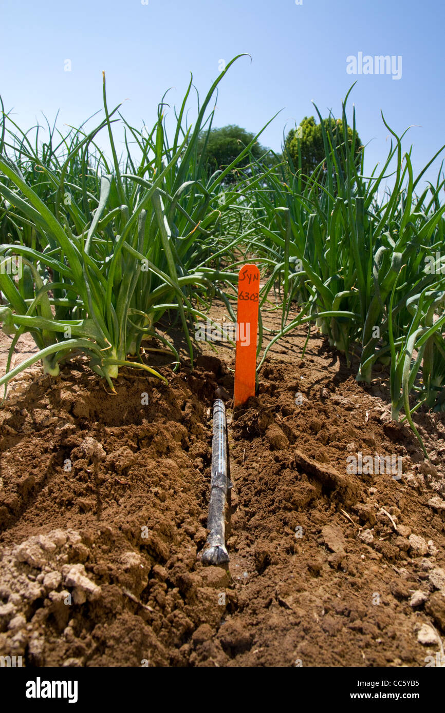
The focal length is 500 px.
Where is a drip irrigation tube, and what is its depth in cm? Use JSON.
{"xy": [217, 490], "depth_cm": 59.7}
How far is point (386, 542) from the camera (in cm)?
54.5
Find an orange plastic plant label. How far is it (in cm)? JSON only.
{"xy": [246, 334], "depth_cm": 72.7}
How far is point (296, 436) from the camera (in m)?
0.68
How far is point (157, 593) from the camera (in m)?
0.48
